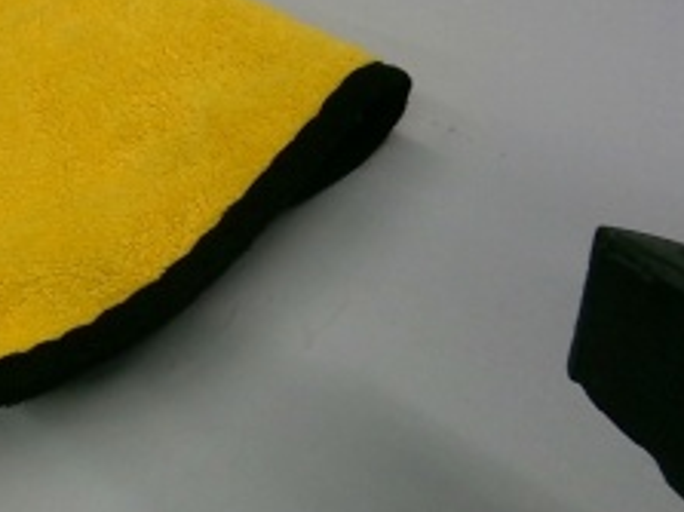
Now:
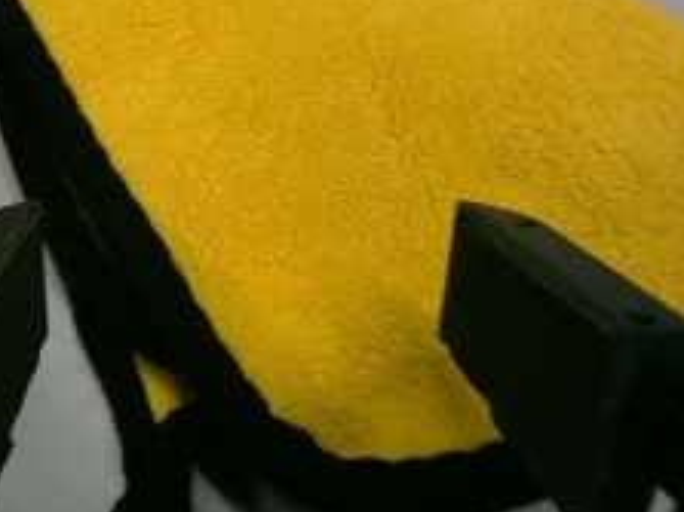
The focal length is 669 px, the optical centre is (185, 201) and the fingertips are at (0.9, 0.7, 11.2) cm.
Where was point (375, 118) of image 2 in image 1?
[30, 120]
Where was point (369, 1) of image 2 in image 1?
[37, 36]
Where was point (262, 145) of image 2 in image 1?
out of view
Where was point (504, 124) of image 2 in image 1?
[127, 105]
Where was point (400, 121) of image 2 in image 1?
[49, 119]
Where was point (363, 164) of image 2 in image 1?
[17, 155]
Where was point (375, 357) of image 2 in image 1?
out of view
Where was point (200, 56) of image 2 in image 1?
out of view
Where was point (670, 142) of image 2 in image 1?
[240, 94]
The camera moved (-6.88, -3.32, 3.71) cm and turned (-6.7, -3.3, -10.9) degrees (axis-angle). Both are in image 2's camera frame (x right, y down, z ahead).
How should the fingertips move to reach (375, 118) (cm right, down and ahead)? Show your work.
Match in image 1: (30, 120)
Lens distortion: small
Corrected for the turn = (30, 120) rotated by (6.7, 3.3, 10.9) degrees = (92, 16)
Disparity in x = 92 - 375 = -283 px
Pixels from centre = 92 - 185 = -93 px
Depth = (focal length * move right - pixels from centre * move ahead) / disparity = (669 * (-6.88) - (-93) * 3.71) / (-283) = (-4602.72 - (-345.03)) / (-283) = -4257.69 / (-283) = 15.0 cm
Right of the camera = (x - centre x) * depth / focal length = (375 - 185) * 15.0 / 669 = 4.3 cm
Down from the camera = (y - centre y) * depth / focal length = (118 - 201) * 15.0 / 669 = -1.9 cm
Offset = (right, down, depth) - fingertips = (4.3, -1.9, 15.0) - (0.9, 0.7, 11.2) = (3.4, -2.6, 3.8) cm
Would closing now pinch that exact spot? no
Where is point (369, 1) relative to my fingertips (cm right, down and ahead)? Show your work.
Match in image 1: (37, 36)
Lens distortion: small
Corrected for the turn = (37, 36) rotated by (6.7, 3.3, 10.9) degrees = (114, -70)
Disparity in x = 114 - 369 = -255 px
Pixels from centre = 114 - 185 = -71 px
Depth = (focal length * move right - pixels from centre * move ahead) / disparity = (669 * (-6.88) - (-71) * 3.71) / (-255) = (-4602.72 - (-263.41)) / (-255) = -4339.31 / (-255) = 17.0 cm
Right of the camera = (x - centre x) * depth / focal length = (369 - 185) * 17.0 / 669 = 4.7 cm
Down from the camera = (y - centre y) * depth / focal length = (1 - 201) * 17.0 / 669 = -5.1 cm
Offset = (right, down, depth) - fingertips = (4.7, -5.1, 17.0) - (0.9, 0.7, 11.2) = (3.8, -5.8, 5.8) cm
Would closing now pinch that exact spot? no
